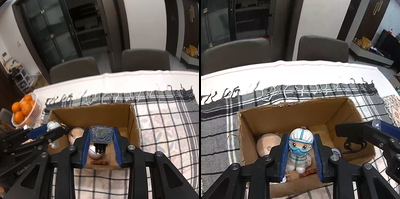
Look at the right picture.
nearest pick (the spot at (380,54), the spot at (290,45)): the spot at (290,45)
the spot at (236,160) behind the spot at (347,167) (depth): 6.8 inches
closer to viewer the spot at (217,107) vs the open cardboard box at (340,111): the open cardboard box at (340,111)
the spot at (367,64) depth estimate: 92.2 inches
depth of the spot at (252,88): 15.5 inches
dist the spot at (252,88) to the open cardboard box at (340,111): 12.5 inches
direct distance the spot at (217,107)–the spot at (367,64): 117.4 inches
